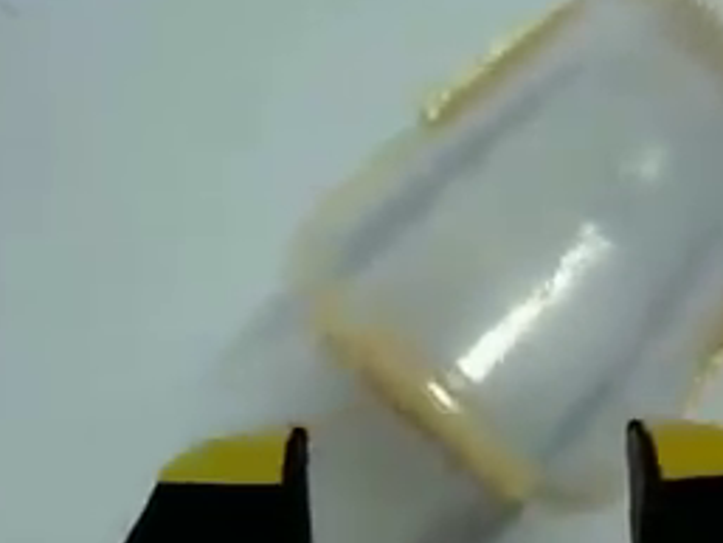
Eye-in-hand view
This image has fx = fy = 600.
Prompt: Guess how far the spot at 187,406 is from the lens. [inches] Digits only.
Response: 8.3

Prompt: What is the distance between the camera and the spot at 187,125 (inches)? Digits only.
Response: 9.7

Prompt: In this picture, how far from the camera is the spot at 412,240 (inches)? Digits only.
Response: 9.2

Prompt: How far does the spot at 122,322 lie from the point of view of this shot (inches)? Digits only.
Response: 8.6

